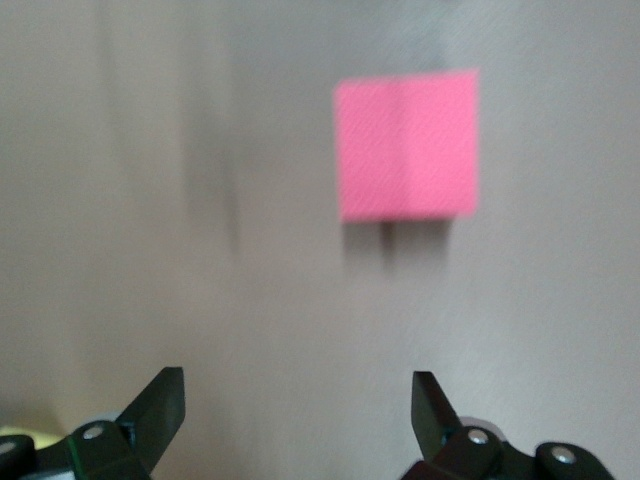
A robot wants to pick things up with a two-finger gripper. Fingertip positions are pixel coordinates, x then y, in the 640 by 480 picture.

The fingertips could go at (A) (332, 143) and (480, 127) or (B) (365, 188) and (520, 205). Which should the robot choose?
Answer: A

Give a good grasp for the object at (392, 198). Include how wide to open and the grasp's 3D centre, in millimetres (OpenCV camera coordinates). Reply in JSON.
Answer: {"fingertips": [[327, 161], [486, 154]], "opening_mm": 80, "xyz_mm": [42, -44, 199]}

